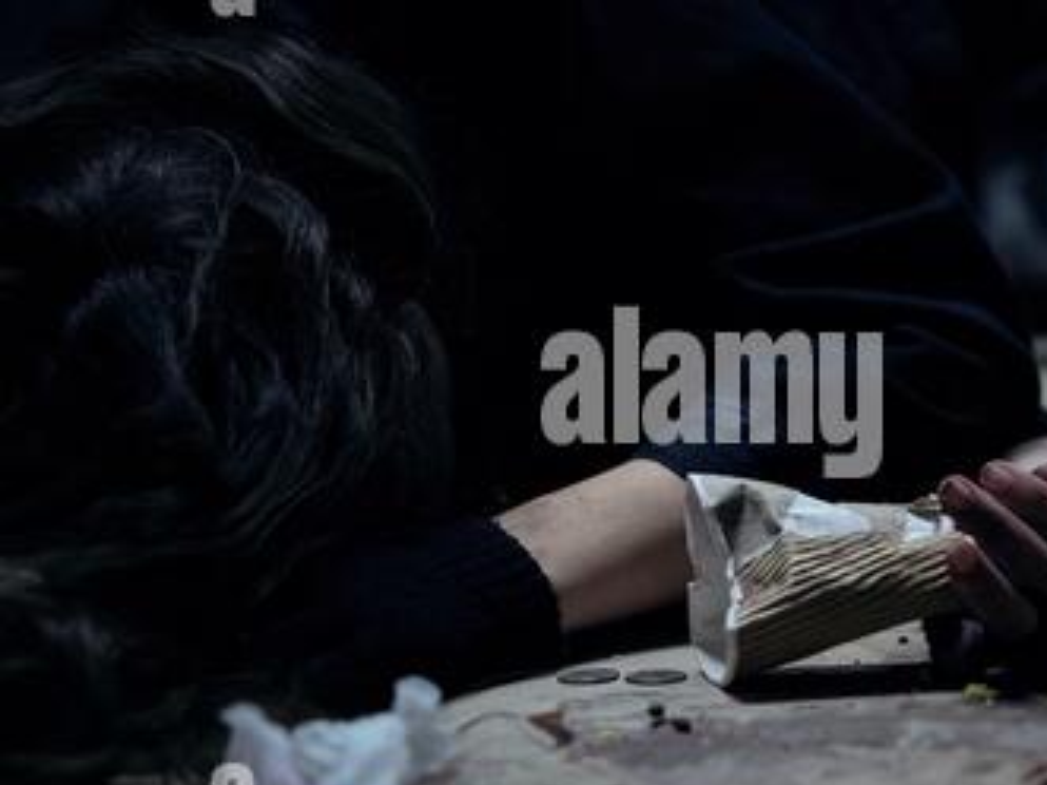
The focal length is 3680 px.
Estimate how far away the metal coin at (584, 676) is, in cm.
145.1
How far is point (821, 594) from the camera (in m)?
1.41
